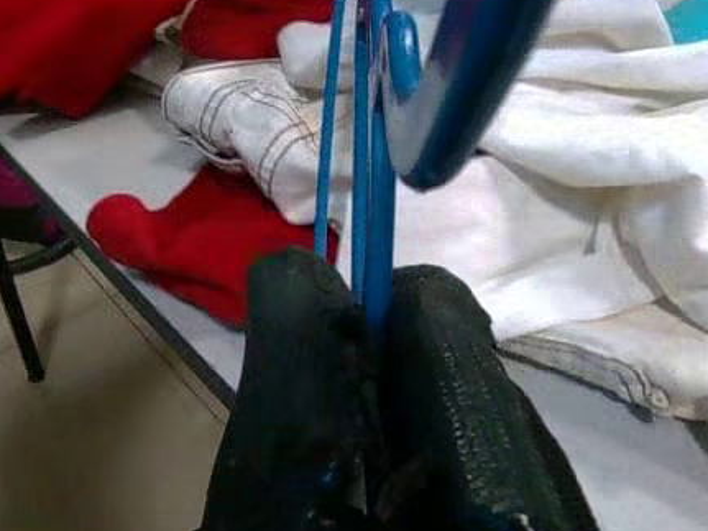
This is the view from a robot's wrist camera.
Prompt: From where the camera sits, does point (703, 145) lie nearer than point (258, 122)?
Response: yes

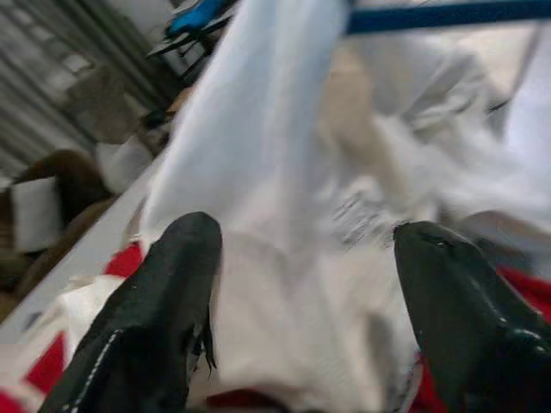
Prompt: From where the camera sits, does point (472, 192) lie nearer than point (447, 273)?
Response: no

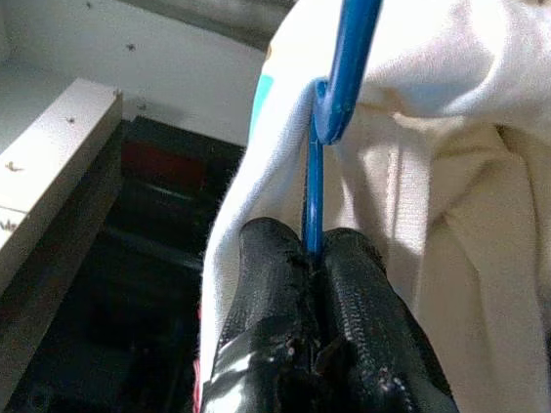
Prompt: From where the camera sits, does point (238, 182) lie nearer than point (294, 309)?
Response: no

